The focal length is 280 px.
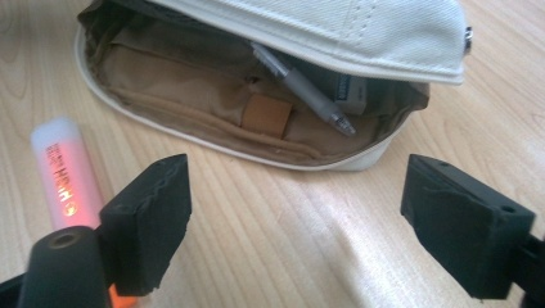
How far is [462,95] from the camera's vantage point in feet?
0.604

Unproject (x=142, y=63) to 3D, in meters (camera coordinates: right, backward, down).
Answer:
(-0.090, -0.193, -0.063)

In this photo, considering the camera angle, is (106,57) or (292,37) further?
(106,57)

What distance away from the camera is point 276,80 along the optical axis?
180 mm

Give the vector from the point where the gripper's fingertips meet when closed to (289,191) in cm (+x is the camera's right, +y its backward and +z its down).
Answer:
(0.1, -4.6, 1.5)

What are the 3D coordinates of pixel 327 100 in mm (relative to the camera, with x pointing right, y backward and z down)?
(32, -163, -31)

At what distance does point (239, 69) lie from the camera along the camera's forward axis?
0.616 feet

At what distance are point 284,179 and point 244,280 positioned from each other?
0.058 m

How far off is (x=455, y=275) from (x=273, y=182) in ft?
0.333

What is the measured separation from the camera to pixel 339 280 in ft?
0.454

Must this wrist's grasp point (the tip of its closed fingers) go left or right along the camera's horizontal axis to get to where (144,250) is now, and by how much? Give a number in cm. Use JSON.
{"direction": "left", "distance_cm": 3.9}

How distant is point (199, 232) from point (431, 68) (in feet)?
0.437

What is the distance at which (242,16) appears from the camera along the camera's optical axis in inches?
4.74

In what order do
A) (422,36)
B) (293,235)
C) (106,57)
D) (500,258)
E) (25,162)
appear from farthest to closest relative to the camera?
1. (106,57)
2. (25,162)
3. (293,235)
4. (422,36)
5. (500,258)

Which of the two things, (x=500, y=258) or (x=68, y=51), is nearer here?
(x=500, y=258)

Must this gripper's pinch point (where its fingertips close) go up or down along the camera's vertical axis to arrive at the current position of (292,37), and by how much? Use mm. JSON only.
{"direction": "up", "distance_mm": 55}

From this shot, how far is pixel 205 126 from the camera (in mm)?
173

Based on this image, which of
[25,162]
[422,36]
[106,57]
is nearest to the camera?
[422,36]

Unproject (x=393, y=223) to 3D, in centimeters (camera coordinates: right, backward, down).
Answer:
(6.5, -14.9, 3.8)

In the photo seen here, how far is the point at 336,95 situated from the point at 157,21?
14.2cm

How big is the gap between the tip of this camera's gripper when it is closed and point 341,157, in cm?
5.3

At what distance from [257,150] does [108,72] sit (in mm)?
122

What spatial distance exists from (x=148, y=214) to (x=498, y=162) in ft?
0.620

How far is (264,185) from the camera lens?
0.161 meters

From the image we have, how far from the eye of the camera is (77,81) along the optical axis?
0.201 m

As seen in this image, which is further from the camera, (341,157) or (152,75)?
(152,75)

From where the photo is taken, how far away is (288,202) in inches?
6.16
